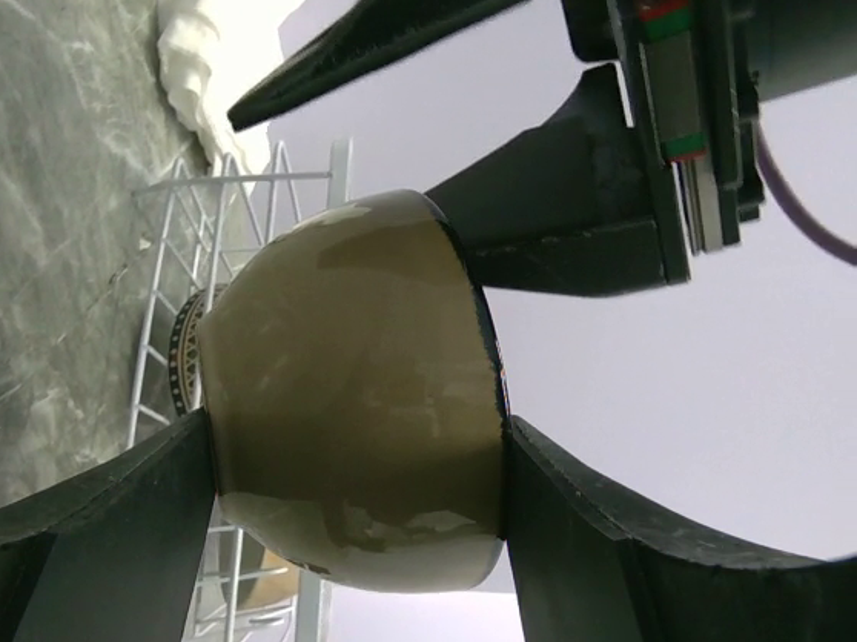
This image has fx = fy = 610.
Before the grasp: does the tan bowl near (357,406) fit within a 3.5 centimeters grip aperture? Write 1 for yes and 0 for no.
0
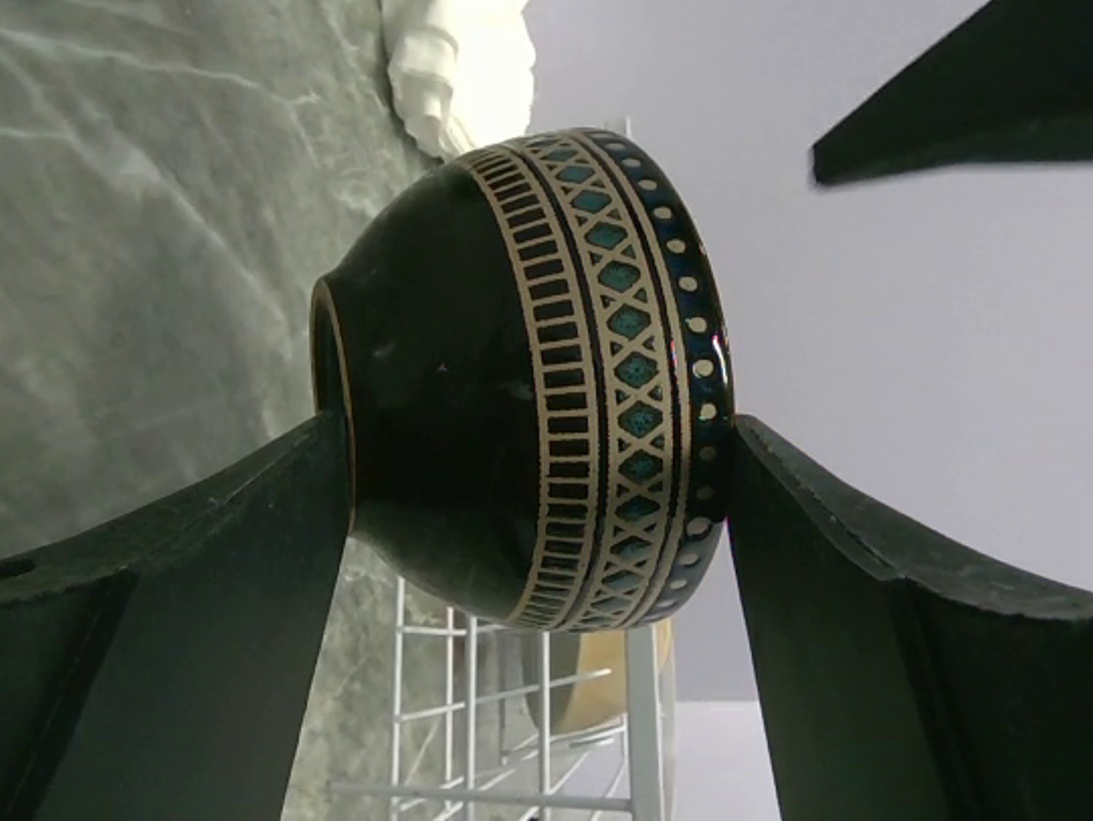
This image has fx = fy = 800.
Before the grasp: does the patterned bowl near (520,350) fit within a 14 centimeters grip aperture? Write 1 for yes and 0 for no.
1
